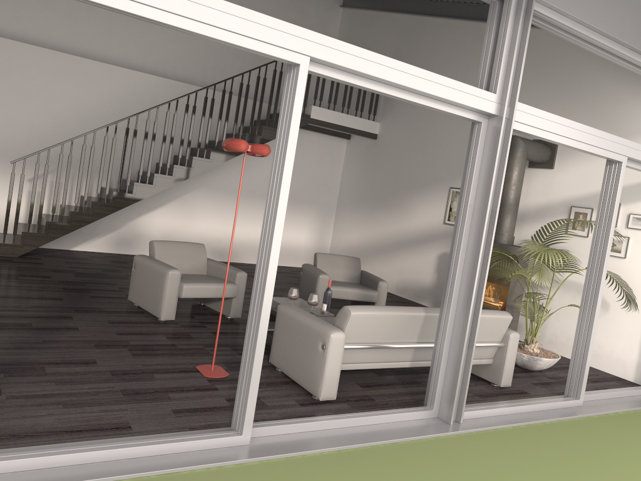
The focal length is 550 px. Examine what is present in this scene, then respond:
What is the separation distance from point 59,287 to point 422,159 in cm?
586

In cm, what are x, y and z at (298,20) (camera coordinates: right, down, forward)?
(-46, -411, 1151)

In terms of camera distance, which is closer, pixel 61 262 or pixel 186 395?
pixel 186 395

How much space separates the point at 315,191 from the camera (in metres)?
11.0

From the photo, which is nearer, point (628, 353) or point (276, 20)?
point (276, 20)

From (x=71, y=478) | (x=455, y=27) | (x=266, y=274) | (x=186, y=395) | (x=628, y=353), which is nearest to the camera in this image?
(x=71, y=478)

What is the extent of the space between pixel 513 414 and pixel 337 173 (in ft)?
24.3

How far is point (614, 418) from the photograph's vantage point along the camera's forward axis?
4711 millimetres

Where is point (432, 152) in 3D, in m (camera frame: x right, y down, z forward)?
(1.84, -1.10, 9.15)

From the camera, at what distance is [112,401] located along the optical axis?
3468mm

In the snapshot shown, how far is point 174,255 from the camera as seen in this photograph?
240 inches

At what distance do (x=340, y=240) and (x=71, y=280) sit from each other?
5.62 m

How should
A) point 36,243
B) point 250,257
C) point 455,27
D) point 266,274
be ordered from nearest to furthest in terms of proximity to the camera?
1. point 266,274
2. point 36,243
3. point 455,27
4. point 250,257

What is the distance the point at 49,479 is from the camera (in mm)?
2502

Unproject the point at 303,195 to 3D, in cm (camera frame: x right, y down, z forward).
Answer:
(-34, -47, 1091)

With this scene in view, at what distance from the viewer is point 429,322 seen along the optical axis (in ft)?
14.6

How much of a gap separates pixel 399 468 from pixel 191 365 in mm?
1897

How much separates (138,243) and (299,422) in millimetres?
6677

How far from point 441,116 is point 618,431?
5769mm

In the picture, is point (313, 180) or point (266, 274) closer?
point (266, 274)

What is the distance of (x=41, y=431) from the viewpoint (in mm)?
2963

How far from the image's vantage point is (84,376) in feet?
12.5

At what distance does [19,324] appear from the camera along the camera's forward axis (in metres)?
4.70
